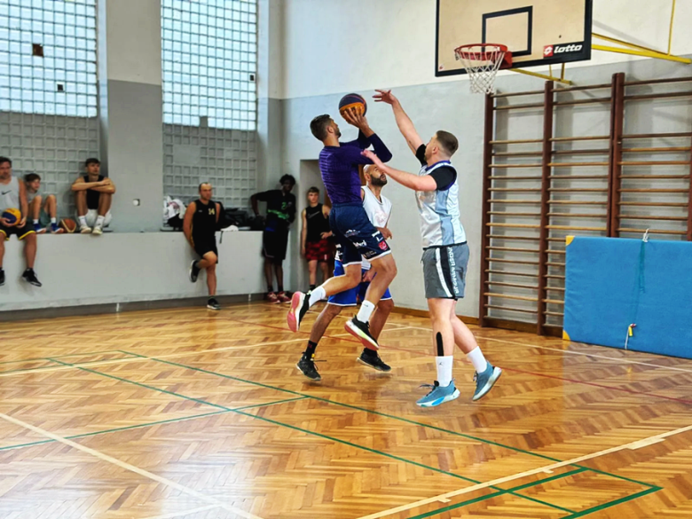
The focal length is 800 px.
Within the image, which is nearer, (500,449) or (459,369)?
(500,449)

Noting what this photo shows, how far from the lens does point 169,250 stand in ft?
37.3

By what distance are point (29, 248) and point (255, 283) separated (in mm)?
3510

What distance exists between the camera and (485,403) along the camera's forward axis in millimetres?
5812

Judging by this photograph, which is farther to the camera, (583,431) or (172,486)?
(583,431)

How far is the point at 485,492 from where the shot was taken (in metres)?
3.91

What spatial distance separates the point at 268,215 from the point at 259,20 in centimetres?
335

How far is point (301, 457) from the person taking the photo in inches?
175

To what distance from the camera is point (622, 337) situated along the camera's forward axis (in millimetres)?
8383

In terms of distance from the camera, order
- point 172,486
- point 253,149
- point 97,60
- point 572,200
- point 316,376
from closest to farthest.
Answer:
point 172,486, point 316,376, point 572,200, point 97,60, point 253,149

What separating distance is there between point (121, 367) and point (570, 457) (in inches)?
160

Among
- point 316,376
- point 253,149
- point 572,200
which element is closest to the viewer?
point 316,376

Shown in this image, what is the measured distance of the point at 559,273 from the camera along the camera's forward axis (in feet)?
30.9

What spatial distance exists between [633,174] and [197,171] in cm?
665

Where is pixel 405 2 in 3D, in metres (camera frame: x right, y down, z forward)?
(0.83, -3.55, 11.03)

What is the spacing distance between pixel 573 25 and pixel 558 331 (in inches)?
136

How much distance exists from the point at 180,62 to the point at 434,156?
7.86 metres

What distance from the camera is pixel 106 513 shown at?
3561mm

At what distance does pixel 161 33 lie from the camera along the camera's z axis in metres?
11.6

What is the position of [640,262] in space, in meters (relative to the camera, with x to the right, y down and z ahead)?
(3.01, 0.03, 8.17)

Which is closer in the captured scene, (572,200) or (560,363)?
(560,363)

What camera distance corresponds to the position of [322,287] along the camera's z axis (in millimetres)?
6328

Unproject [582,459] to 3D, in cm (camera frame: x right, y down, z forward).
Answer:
(133, 113, 450)
